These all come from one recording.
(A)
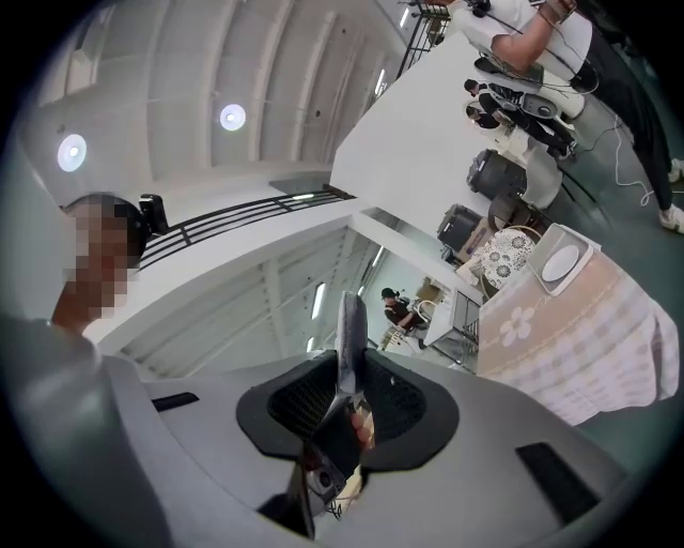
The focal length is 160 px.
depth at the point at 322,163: 5.32 metres.
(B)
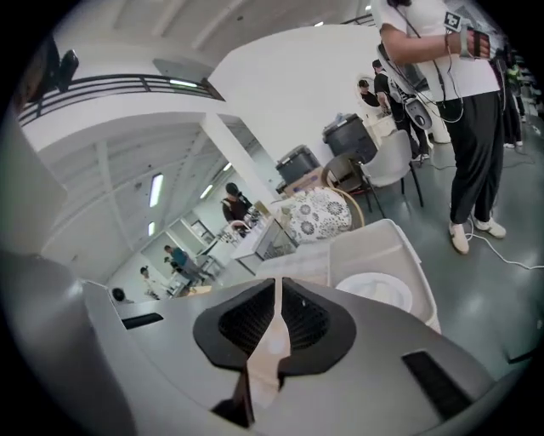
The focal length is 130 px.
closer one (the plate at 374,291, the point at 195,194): The plate at 374,291.
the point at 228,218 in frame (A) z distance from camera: 1.80 metres.
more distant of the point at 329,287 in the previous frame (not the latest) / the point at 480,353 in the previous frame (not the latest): The point at 329,287 in the previous frame (not the latest).
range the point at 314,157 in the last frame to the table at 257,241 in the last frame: 1.41 metres.
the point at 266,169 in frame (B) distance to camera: 4.60 metres.
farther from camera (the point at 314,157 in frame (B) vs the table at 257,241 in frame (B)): The point at 314,157 in frame (B).
